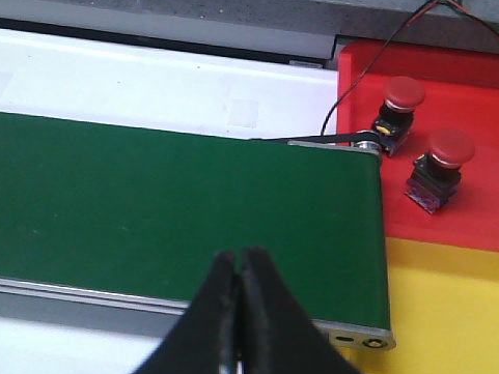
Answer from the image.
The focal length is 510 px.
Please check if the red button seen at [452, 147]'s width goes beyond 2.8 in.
no

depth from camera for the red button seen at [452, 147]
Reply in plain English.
It's 16.6 in away.

